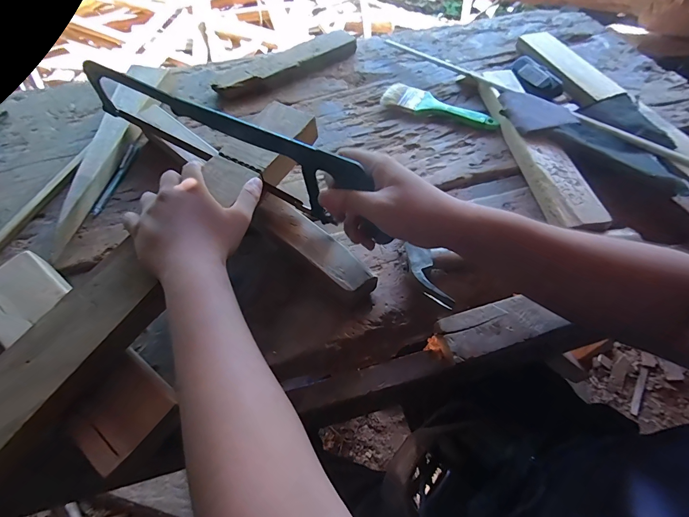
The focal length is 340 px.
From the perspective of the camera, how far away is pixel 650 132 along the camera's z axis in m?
0.483

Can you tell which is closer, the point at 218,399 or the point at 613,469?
the point at 218,399

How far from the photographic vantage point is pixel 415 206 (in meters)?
0.291

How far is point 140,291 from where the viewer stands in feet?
1.042

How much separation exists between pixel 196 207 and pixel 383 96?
0.417 metres

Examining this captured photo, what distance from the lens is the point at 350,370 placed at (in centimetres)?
37.6

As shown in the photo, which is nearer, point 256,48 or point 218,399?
point 218,399

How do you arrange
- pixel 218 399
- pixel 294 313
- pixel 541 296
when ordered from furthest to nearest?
pixel 294 313 > pixel 541 296 > pixel 218 399

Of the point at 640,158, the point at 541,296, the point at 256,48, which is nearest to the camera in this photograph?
the point at 541,296

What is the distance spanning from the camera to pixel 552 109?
51.7 cm

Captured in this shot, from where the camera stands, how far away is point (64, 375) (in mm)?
288

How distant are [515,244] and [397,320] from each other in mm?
150

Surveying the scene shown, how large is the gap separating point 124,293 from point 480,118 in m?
0.551

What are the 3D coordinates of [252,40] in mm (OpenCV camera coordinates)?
(-395, -940, 1488)

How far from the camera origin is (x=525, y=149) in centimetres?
48.6

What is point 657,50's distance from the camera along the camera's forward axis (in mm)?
1166

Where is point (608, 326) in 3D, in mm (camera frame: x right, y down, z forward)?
(250, 64, 326)

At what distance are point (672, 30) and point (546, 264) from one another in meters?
1.364

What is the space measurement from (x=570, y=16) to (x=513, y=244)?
74.9cm

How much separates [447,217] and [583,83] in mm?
476

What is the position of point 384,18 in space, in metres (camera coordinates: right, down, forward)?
(0.240, -1.436, 2.057)

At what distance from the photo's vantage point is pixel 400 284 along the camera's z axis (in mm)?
410

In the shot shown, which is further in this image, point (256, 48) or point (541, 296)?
point (256, 48)
